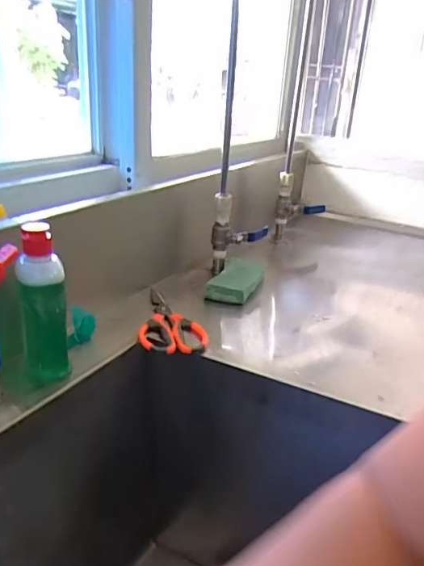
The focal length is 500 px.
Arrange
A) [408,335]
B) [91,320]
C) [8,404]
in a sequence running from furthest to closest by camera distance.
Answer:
[408,335] > [91,320] > [8,404]

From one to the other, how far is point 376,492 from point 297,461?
0.963 ft

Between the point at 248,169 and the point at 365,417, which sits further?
the point at 248,169

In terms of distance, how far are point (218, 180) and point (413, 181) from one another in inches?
20.78

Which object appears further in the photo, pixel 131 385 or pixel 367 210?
pixel 367 210

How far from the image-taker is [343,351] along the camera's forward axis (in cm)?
63.5

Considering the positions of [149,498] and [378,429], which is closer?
[378,429]

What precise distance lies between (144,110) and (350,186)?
63.5cm

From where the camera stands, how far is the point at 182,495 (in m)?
0.81

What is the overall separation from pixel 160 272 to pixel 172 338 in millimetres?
220

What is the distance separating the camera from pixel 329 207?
1.27 m

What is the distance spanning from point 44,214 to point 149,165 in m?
0.29

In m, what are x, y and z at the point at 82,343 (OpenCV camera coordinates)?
(-0.159, 0.076, 0.622)

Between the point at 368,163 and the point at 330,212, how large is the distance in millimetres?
143

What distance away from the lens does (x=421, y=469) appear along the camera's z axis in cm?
27.2

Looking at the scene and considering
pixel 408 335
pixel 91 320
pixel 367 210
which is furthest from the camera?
pixel 367 210

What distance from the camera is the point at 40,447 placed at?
2.483 feet

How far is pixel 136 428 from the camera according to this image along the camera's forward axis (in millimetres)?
784

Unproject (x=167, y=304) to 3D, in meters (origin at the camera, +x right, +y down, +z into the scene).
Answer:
(-0.064, 0.034, 0.738)

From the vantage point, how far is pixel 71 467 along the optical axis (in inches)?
30.66

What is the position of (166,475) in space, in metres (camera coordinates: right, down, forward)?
(-0.076, 0.323, 0.808)

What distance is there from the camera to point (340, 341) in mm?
665

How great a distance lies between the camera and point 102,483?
31.36 inches
